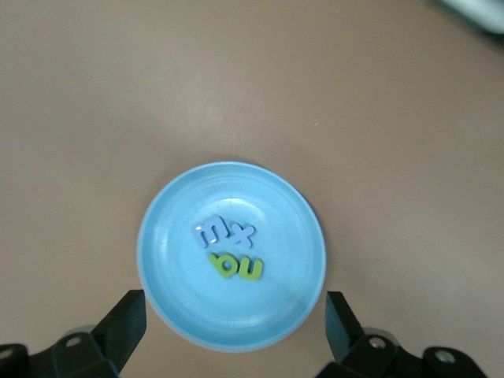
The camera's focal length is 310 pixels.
Prompt: Give the along-axis distance from the fingertip plane to the blue plate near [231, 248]. Answer in cm. Format: JSON
Response: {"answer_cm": 17.8}

Prompt: If you want to line up with the blue plate, is it a left or a right move? Format: JSON
Response: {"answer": "left"}

